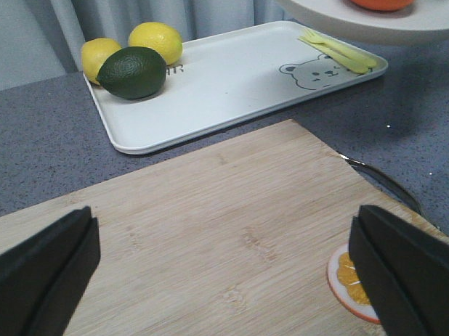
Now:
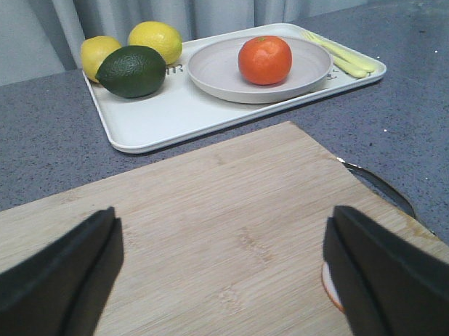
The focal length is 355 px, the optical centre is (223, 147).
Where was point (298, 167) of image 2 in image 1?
[301, 165]
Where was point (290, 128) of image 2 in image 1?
[292, 126]
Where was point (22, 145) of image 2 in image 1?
[24, 149]
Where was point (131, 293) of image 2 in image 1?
[136, 295]
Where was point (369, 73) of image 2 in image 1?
[370, 69]
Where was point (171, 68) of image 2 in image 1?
[171, 68]
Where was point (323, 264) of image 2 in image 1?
[329, 262]
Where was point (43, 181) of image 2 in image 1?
[46, 184]
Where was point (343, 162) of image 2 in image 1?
[346, 159]
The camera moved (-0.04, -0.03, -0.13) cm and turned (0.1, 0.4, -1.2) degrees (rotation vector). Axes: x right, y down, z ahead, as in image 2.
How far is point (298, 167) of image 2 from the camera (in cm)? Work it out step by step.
Match in image 1: (301, 165)
Lens distortion: small
Corrected for the turn = (301, 165) rotated by (-0.1, -0.4, 1.2) degrees = (298, 167)
Disparity in x = 298 − 298 = 0 px, too small to triangulate
Depth ≈ 32.4 cm
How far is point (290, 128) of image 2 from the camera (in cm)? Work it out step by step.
Match in image 1: (292, 126)
Lens distortion: small
Corrected for the turn = (292, 126) rotated by (-0.1, -0.4, 1.2) degrees = (290, 128)
Disparity in x = 290 − 290 = 0 px, too small to triangulate
Depth ≈ 37.4 cm
